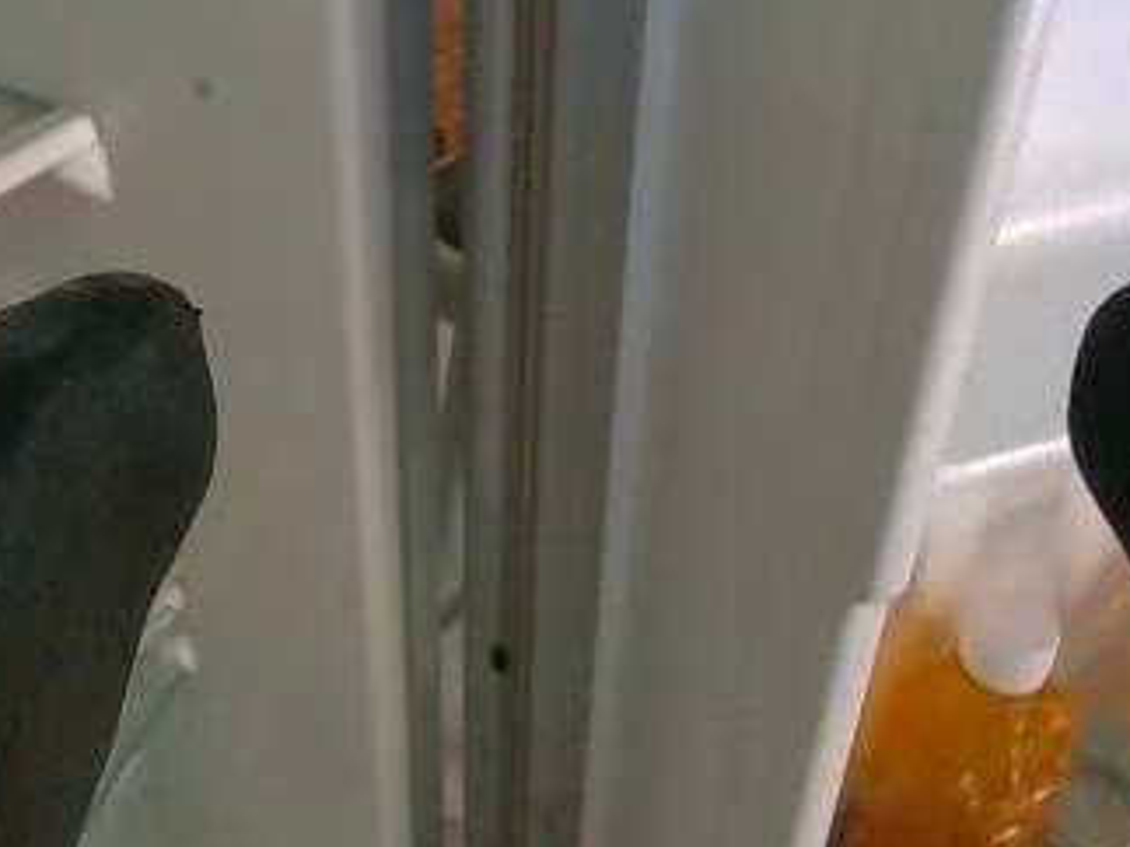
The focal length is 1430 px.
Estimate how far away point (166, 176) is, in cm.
34.8
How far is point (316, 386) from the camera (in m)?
0.37
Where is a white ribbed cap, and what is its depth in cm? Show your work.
Position in the image: (1009, 631)
Endpoints: (960, 644), (1058, 644)
Apparent size = 1058 - 960 = 98 px
Physical size ≈ 2.9 cm
Depth = focal length × physical size / apparent size = 1430 × 2.9 / 98 = 42.3 cm
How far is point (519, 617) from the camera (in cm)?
39.7
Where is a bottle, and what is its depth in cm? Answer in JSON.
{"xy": [963, 750], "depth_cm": 45.3}
